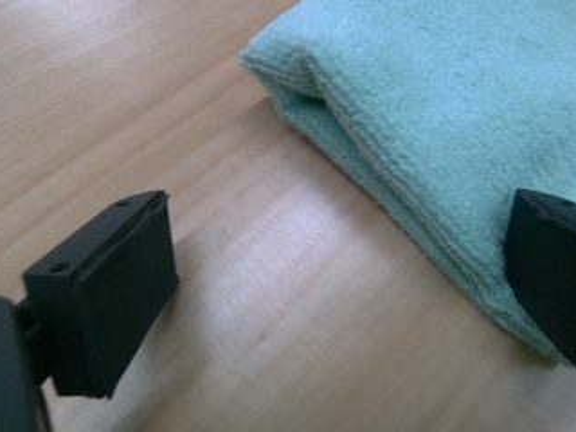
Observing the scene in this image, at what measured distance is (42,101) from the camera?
0.425 ft

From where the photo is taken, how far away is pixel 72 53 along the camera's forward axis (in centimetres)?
13.9

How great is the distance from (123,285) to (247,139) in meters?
0.064

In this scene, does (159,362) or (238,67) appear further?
(238,67)

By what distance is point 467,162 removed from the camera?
9.1cm

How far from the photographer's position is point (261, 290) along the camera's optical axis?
0.335ft

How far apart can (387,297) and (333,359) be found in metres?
0.021

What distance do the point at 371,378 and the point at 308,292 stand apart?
2.6 centimetres

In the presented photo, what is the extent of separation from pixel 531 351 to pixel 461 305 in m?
0.020

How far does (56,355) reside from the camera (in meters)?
0.066

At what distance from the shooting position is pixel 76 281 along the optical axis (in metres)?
0.063

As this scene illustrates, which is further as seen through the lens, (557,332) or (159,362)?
(159,362)

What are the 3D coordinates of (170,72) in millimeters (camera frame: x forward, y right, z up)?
(135, -40, 48)

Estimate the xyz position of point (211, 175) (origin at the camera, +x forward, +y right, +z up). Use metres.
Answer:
(0.117, -0.022, 0.012)

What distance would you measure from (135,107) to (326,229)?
0.241 ft

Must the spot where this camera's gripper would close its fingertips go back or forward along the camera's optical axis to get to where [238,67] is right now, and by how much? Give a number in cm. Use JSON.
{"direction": "forward", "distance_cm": 2.8}

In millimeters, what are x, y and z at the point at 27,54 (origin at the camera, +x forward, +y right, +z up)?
(139, -89, 55)

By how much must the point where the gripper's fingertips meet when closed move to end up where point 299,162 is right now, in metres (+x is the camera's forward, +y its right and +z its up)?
(0.011, -0.008, 0.011)

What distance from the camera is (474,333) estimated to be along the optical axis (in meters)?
0.097

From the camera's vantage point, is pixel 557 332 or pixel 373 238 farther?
pixel 373 238

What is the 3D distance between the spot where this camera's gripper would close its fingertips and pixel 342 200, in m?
0.007

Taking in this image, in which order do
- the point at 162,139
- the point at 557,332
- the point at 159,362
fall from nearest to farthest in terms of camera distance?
the point at 557,332
the point at 159,362
the point at 162,139

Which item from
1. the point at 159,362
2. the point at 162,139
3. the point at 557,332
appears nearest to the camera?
the point at 557,332

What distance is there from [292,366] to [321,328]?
1.1 centimetres

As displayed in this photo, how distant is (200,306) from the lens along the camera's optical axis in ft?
0.330

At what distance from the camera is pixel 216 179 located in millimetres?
117

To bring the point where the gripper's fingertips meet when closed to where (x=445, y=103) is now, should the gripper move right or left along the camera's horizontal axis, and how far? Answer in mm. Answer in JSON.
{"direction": "right", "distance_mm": 27}
